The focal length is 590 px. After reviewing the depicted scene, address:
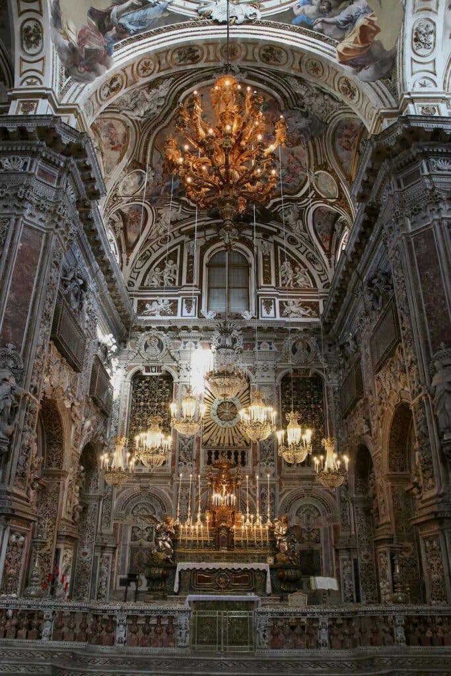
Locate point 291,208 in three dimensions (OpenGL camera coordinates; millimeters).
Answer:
(2052, 4032, -18328)

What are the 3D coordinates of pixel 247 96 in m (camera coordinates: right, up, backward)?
(0.41, 4.43, -10.80)

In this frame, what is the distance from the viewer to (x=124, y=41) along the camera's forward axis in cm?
1280

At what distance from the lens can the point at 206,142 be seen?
10.6 metres

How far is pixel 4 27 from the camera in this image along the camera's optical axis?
12117 mm

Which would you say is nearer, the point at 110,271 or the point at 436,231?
the point at 436,231

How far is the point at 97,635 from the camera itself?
23.7 feet

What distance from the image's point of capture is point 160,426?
695 inches

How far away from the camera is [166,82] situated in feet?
47.5

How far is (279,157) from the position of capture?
54.0 feet

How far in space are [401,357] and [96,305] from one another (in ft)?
26.4

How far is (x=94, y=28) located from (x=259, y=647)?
1178 centimetres

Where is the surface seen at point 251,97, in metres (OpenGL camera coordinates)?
(0.48, 4.50, -11.02)

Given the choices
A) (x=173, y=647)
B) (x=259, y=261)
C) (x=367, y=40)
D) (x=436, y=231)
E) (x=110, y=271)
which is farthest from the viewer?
(x=259, y=261)

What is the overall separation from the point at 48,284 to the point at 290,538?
8.76 meters

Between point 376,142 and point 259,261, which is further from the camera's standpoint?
point 259,261

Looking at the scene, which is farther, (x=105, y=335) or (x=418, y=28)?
(x=105, y=335)

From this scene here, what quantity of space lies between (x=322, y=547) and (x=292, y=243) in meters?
9.51

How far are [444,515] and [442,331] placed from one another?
2.88 m

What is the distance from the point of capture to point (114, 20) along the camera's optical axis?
1245 centimetres

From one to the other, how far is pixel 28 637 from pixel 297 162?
13.6 m

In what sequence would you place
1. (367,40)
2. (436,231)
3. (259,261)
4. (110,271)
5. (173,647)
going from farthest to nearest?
1. (259,261)
2. (110,271)
3. (367,40)
4. (436,231)
5. (173,647)

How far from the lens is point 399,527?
11.9 meters
